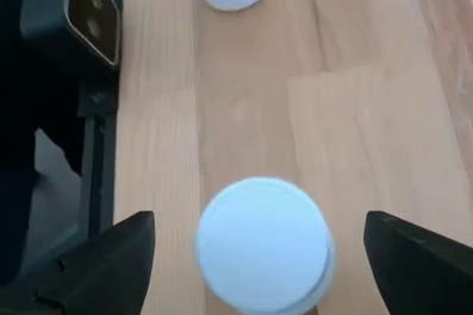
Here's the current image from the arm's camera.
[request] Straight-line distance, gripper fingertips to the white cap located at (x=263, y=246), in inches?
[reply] 0.5
